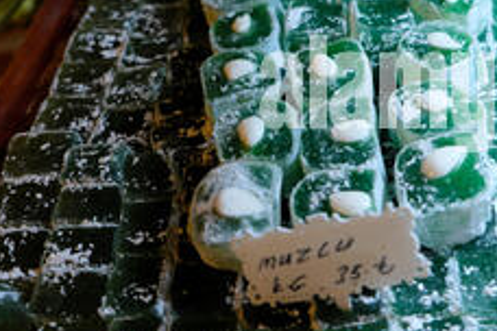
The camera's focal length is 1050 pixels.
foreground pick, the surface at [308, 68] vs the white paper price label at [332, 258]: the white paper price label at [332, 258]
the green jelly candy block at [445, 188] depth: 38 centimeters
farther of the surface at [190, 90] and the surface at [103, 282]: the surface at [190, 90]
measured depth of the surface at [456, 168]: 38 centimeters
